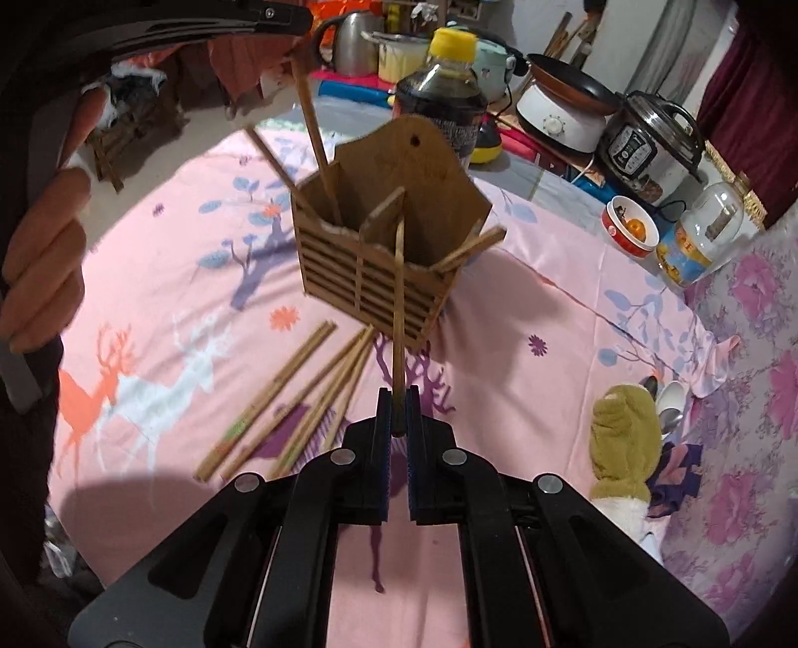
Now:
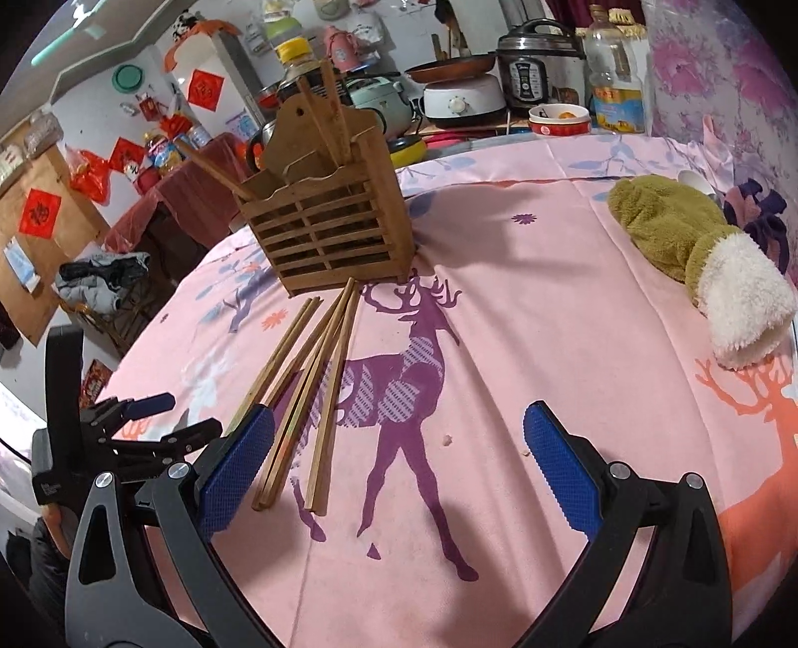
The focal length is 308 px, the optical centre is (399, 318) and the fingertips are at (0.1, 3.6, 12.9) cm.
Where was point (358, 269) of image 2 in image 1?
[381, 324]
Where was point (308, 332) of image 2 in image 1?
[318, 365]
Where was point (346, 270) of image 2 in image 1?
[370, 318]
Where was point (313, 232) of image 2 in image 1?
[360, 283]
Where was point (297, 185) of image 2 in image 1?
[369, 247]
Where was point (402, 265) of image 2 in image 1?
[421, 342]
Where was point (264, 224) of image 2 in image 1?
[313, 241]
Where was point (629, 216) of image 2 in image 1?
[601, 422]
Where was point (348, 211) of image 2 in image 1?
[404, 297]
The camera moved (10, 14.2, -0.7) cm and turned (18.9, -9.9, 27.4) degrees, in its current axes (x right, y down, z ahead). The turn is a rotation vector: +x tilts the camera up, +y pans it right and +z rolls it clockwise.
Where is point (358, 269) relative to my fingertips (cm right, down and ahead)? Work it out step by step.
In image 1: (381, 324)
Lens distortion: small
With the camera's turn undone = (381, 324) rotated by (-18.9, 9.9, -27.4) degrees = (464, 422)
Shift in y = 422 - 269 = 153 px
Pixels from centre = 422 - 318 = 104 px
Depth = (focal length · move down - pixels from centre · move ahead) / shift = (308 · 14.2 - 104 · (-0.7)) / 153 = (4373.6 - (-72.8)) / 153 = 4446.4 / 153 = 29.1 cm
Right of the camera = (x - centre x) · depth / focal length = (358 - 399) · 29.1 / 308 = -3.9 cm
Down from the camera = (y - centre y) · depth / focal length = (269 - 318) · 29.1 / 308 = -4.6 cm
From the fingertips = (right, down, depth) - fingertips = (-3.9, -4.6, 29.1) - (0.1, 3.6, 12.9) = (-4.0, -8.2, 16.2) cm
Between the fingers? no
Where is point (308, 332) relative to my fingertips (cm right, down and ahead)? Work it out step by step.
In image 1: (318, 365)
Lens distortion: small
With the camera's turn undone = (318, 365) rotated by (-18.9, 9.9, -27.4) degrees = (424, 497)
Shift in y = 497 - 332 = 165 px
Pixels from centre = 497 - 318 = 179 px
Depth = (focal length · move down - pixels from centre · move ahead) / shift = (308 · 14.2 - 179 · (-0.7)) / 165 = (4373.6 - (-125.3)) / 165 = 4498.9 / 165 = 27.3 cm
Right of the camera ≈ -8.3 cm
Down from the camera ≈ 1.3 cm
From the fingertips = (right, down, depth) - fingertips = (-8.3, 1.3, 27.3) - (0.1, 3.6, 12.9) = (-8.4, -2.3, 14.4) cm
Between the fingers? no
